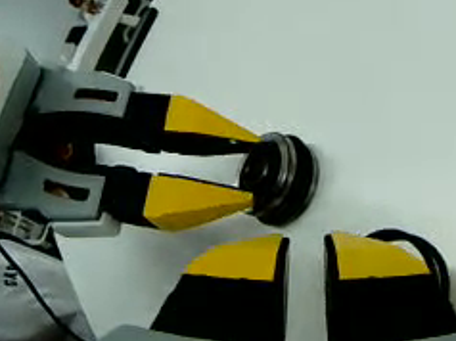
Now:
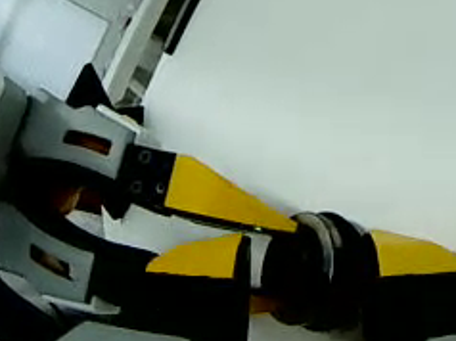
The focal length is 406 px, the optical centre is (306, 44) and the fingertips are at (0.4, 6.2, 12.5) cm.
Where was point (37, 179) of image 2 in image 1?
[47, 132]
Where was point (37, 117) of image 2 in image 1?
[49, 82]
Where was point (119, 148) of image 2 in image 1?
[125, 96]
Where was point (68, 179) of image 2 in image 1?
[70, 134]
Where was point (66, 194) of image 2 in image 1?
[66, 148]
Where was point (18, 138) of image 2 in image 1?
[33, 98]
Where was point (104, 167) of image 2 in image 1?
[112, 110]
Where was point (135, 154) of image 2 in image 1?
[137, 100]
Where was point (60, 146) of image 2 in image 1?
[71, 101]
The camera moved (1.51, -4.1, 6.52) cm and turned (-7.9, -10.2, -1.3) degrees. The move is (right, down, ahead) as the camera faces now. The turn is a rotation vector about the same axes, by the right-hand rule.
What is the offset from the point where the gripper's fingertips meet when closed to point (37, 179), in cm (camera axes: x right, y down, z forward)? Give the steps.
Match in image 1: (47, 132)
Lens distortion: too large to triangulate
Depth ~ 14.4 cm
Right of the camera ~ -11.9 cm
Down from the camera ~ 6.0 cm
Offset = (right, down, depth) - fingertips = (-11.9, 6.0, 14.4) - (0.4, 6.2, 12.5) = (-12.3, -0.2, 1.9) cm
Between the fingers? no
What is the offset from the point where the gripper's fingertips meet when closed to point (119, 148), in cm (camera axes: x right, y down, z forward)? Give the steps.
Match in image 1: (125, 96)
Lens distortion: large, but it has little effect on this depth
Without the rotation = (125, 96) rotated by (7.9, 10.2, 1.3) degrees = (207, 35)
Shift in y = 35 - 148 = -113 px
Pixels from centre = 35 - 44 = -9 px
Depth = (focal length * move down - pixels from centre * move ahead) / shift = (406 * (-4.1) - (-9) * 6.52) / (-113) = (-1664.6 - (-58.68)) / (-113) = -1605.92 / (-113) = 14.2 cm
Right of the camera ~ -7.2 cm
Down from the camera ~ 4.0 cm
Offset = (right, down, depth) - fingertips = (-7.2, 4.0, 14.2) - (0.4, 6.2, 12.5) = (-7.6, -2.2, 1.7) cm
Between the fingers? no
